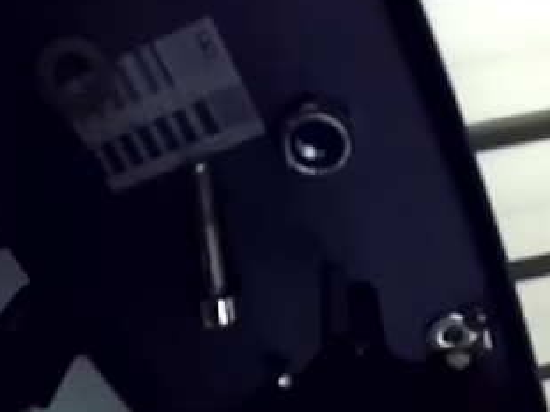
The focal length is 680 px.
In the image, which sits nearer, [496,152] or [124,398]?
[496,152]

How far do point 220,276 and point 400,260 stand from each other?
0.178 ft

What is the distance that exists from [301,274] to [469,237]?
0.171 feet

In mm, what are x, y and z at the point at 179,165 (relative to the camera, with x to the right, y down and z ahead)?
(-27, -12, 191)

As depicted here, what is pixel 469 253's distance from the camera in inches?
7.86

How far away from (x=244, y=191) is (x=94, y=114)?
0.159 feet

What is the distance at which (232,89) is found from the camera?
179mm

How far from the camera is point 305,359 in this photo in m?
0.224

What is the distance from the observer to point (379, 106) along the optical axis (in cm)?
17.9

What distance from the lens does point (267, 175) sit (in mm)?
191

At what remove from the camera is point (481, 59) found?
0.176 metres

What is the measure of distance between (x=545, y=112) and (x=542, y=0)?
0.035m

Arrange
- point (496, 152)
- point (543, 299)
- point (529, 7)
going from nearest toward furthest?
point (529, 7) < point (496, 152) < point (543, 299)

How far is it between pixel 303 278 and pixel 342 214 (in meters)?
0.025

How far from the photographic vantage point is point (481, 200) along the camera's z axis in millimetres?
172

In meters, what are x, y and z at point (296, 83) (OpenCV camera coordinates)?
(0.005, -0.032, 0.177)

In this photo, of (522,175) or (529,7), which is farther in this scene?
(522,175)

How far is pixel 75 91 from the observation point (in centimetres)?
18.1

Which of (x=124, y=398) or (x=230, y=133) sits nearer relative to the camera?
(x=230, y=133)

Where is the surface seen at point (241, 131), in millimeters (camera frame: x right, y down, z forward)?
(-9, -20, 185)

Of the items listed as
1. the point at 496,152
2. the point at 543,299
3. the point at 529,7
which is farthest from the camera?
the point at 543,299

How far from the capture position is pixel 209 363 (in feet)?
0.746

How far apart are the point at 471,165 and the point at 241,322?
0.094 metres
